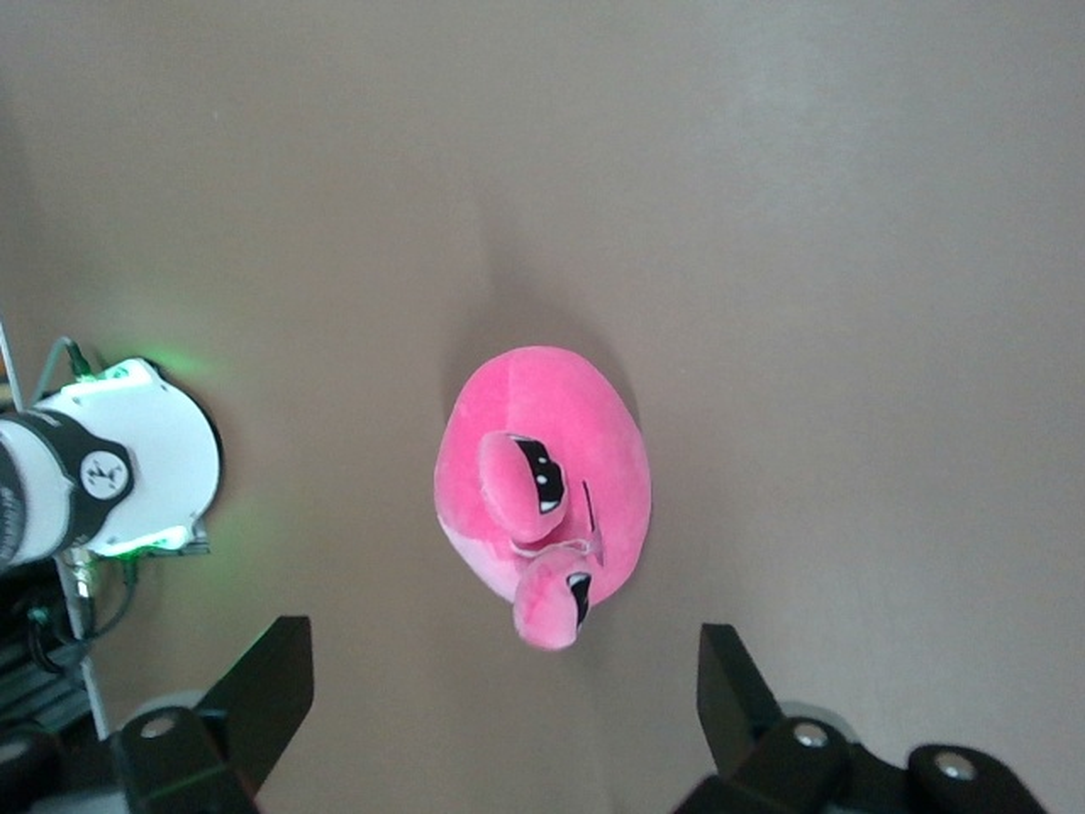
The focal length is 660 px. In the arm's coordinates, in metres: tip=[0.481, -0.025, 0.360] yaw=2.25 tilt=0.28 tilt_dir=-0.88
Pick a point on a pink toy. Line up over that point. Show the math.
Pink toy: at (539, 479)
Spot straight below the gripper: (664, 453)
Gap right in the image ≈ -0.044 m
Gap up in the image ≈ 0.012 m, after correcting for the viewing angle (in raw pixels, the point is below the landing spot)
Image right, in the arm's axes = (cos(yaw), sin(yaw)) = (cos(2.25), sin(2.25)) = (-0.628, 0.778)
Image up, in the arm's axes = (-sin(yaw), cos(yaw)) = (-0.778, -0.628)
Move = gap right * image right + gap up * image up = -0.044 * (-0.628, 0.778) + 0.012 * (-0.778, -0.628) = (0.018, -0.042) m
Goal = tip + move = (0.481, -0.025) + (0.018, -0.042) = (0.499, -0.067) m
Distance to move = sqrt(0.018^2 + (-0.042)^2) = 0.046 m
Already lined up (within 0.02 m)? 0.046 >= 0.02, so no
